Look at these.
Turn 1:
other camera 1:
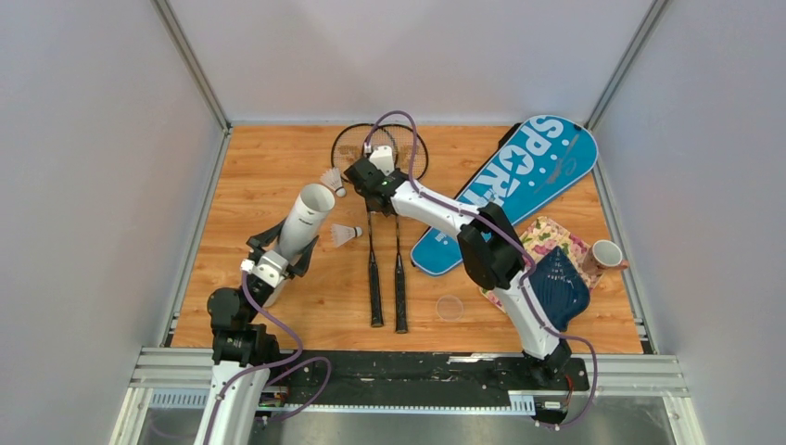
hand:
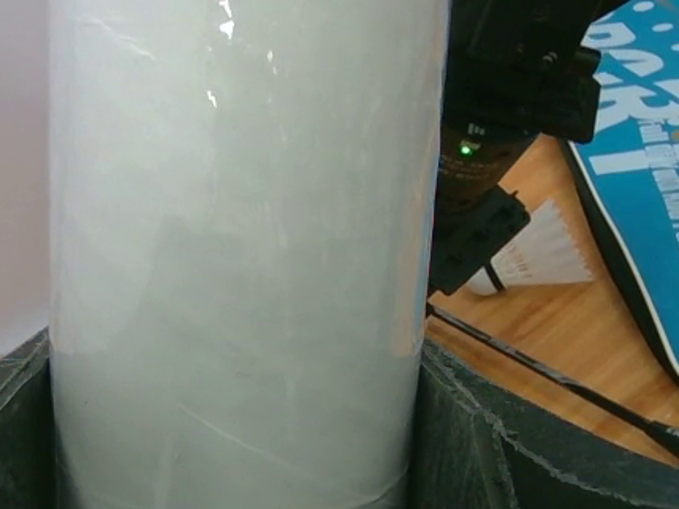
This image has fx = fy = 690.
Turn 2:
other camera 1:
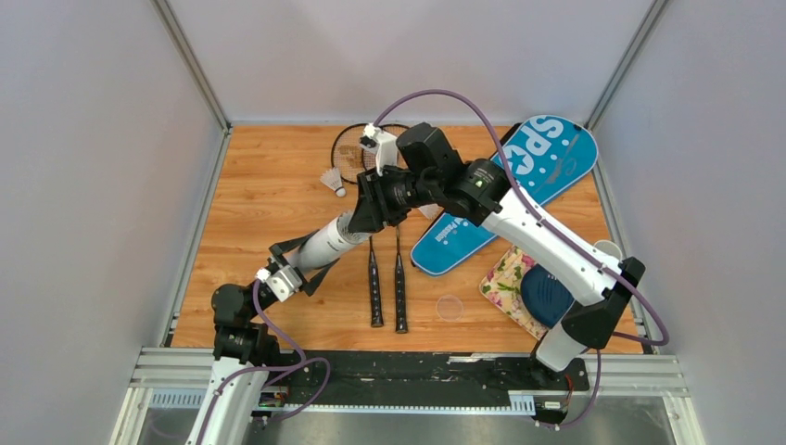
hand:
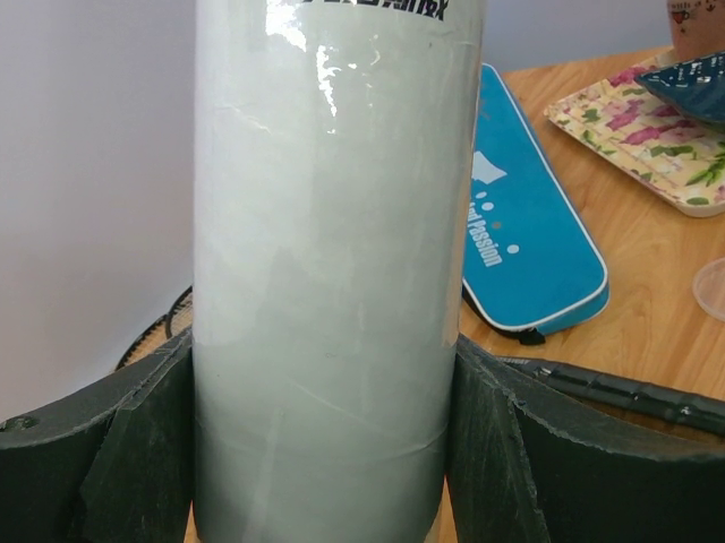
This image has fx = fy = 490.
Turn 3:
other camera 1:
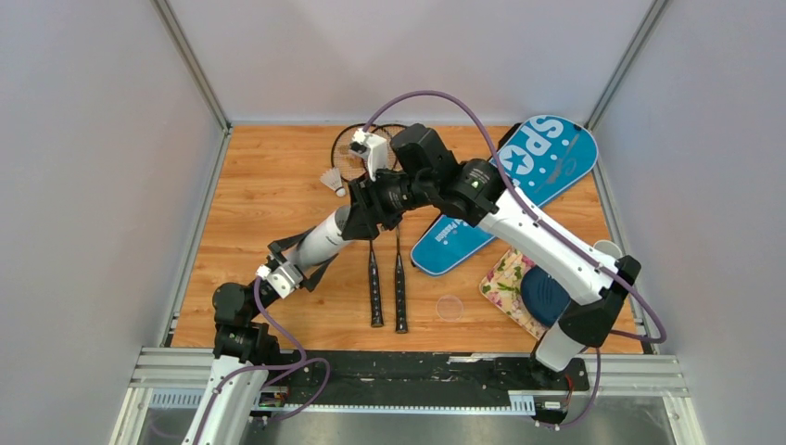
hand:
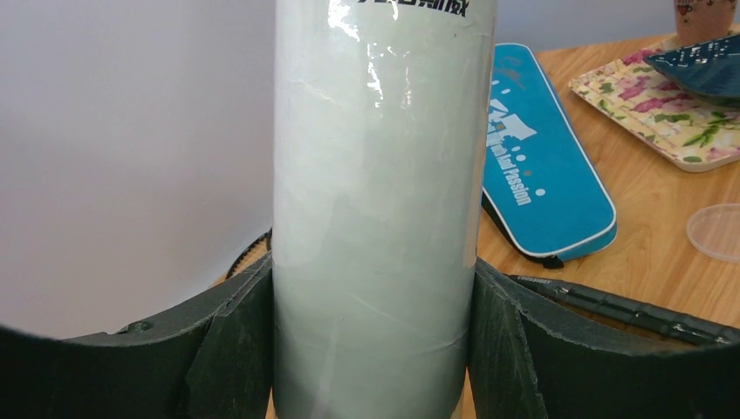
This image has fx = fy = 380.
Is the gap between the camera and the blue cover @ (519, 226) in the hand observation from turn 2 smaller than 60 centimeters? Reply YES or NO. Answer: YES
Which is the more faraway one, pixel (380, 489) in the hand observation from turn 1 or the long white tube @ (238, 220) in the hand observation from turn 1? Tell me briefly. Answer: Probably pixel (380, 489) in the hand observation from turn 1.
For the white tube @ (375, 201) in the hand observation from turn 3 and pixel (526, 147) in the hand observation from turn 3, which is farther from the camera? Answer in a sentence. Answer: Pixel (526, 147) in the hand observation from turn 3, it's more distant.
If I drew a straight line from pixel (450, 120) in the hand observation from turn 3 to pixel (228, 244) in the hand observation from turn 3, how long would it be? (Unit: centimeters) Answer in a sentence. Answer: It's about 66.2 centimeters.
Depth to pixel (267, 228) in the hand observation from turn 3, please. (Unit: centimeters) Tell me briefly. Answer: Approximately 72.4 centimeters.
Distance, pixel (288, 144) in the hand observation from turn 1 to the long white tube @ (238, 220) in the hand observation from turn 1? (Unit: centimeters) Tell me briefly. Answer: Roughly 1.1 centimeters.
